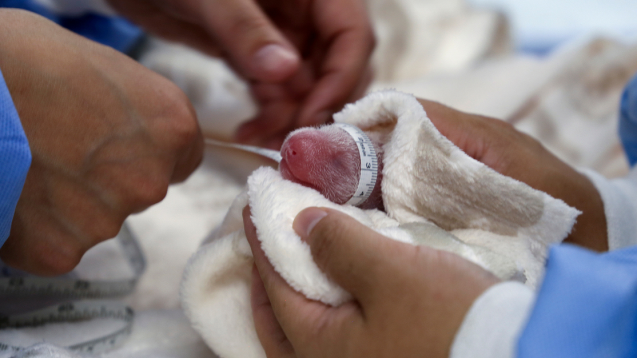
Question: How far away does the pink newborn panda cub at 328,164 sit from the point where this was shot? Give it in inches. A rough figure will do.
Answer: I'd estimate 11 inches.

